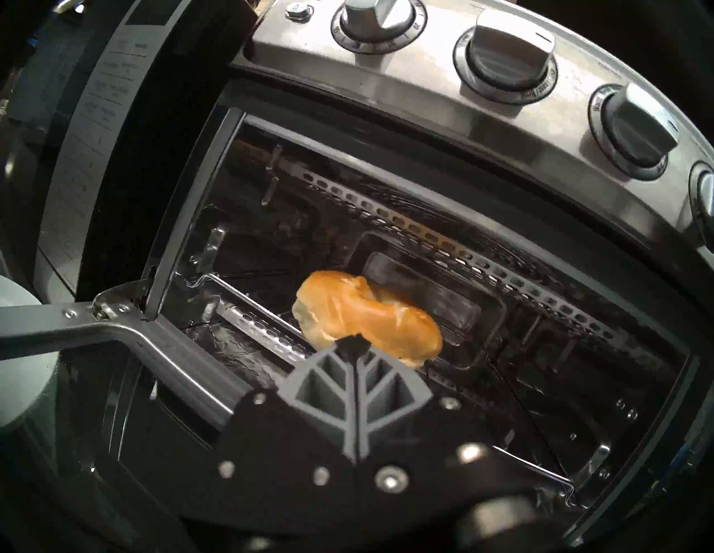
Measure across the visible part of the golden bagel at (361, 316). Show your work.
True span ~ 8.8 cm
Endpoints: (294, 303), (441, 333)
Span in pixels = sqrt((441 - 294)**2 + (333 - 303)**2) = 150 px
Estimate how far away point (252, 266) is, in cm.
25.1
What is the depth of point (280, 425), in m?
0.062
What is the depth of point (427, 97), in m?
0.122
